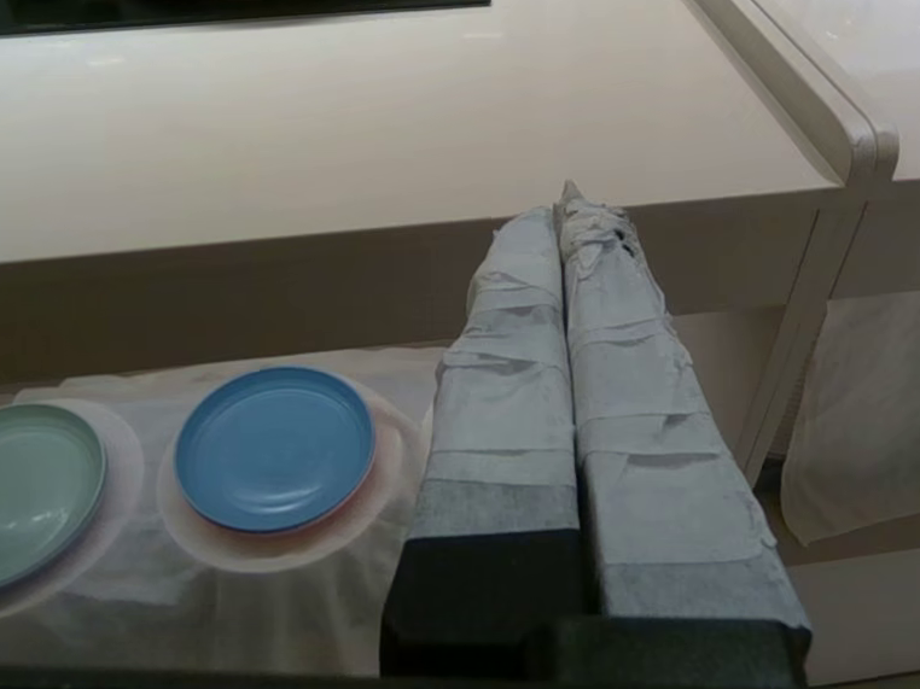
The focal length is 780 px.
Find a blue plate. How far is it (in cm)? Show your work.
Position in the image: (274, 448)
Edge pixels: (178, 481), (370, 418)
Size in the image = sqrt((370 - 178)**2 + (481 - 418)**2) = 202 px
Actual size ~ 18.9 cm
Distance = focal length * actual size / size in the image = 780 * 18.9 / 202 = 73.0 cm
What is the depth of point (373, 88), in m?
0.509
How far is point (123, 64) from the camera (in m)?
0.536
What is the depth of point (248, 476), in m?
0.752
